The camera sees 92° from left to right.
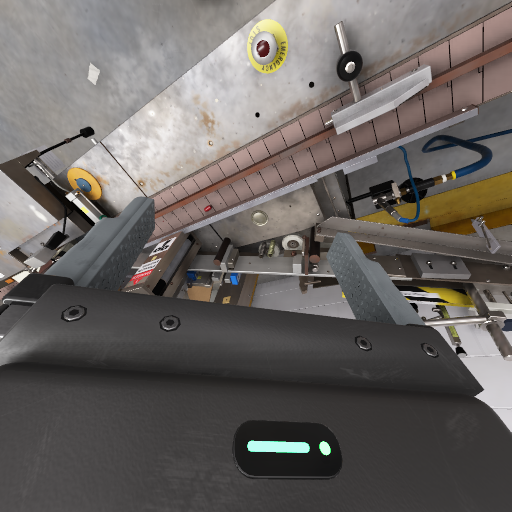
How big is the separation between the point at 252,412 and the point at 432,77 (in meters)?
0.517

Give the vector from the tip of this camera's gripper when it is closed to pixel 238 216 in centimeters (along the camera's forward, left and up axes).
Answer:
(46.7, 4.0, 8.4)

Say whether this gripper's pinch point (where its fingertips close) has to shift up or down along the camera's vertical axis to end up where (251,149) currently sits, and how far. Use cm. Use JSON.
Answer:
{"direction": "up", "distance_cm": 20.3}

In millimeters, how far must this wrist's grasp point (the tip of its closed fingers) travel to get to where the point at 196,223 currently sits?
501

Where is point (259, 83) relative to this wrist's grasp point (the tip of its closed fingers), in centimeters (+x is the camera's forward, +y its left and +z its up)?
(27.3, -1.1, 28.4)

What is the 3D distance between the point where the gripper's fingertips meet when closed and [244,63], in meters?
0.402

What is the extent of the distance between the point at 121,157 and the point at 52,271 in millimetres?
602

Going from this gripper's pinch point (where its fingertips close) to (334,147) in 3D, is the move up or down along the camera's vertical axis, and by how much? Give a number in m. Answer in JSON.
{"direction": "up", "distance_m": 0.193}

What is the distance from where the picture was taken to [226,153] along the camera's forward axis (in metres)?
0.518

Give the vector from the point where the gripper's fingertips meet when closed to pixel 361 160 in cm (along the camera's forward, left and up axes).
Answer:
(29.8, -19.9, 16.0)

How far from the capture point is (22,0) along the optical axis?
1.144 m

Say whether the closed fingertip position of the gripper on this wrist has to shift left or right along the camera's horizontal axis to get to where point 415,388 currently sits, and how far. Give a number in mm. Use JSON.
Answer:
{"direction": "right", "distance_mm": 44}

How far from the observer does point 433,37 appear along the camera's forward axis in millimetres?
348

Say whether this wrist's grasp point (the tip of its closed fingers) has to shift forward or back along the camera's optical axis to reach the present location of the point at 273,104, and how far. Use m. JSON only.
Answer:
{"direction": "forward", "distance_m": 0.290}

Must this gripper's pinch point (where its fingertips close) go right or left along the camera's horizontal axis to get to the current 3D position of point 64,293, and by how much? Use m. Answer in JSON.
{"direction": "left", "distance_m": 0.041}

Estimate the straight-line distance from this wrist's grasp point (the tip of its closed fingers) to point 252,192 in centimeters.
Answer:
43.5

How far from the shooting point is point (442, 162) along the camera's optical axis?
49.13 inches

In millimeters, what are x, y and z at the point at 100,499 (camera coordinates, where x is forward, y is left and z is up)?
(32, 21, -32)

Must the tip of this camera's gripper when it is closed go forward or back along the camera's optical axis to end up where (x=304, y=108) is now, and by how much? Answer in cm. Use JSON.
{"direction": "forward", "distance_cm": 28.5}

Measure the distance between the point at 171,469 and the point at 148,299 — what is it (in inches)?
1.43
